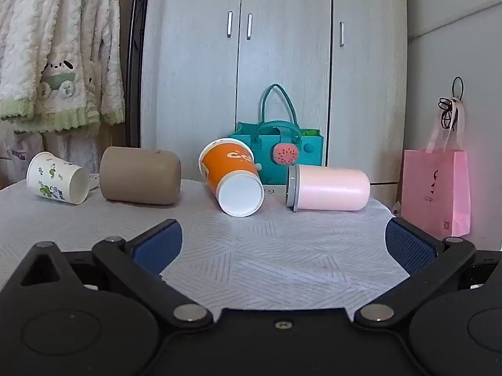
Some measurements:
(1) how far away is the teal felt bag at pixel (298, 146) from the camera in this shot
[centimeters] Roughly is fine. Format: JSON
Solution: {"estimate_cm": 97}
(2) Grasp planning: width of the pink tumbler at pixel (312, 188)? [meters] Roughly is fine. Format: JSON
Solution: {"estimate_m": 0.06}
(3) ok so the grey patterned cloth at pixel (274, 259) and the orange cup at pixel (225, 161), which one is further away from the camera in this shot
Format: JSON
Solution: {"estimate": "orange cup"}
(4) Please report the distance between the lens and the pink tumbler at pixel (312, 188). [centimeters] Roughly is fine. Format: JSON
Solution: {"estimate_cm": 41}
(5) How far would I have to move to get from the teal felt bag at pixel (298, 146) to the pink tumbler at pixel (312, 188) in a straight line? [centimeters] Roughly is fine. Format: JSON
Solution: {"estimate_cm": 55}
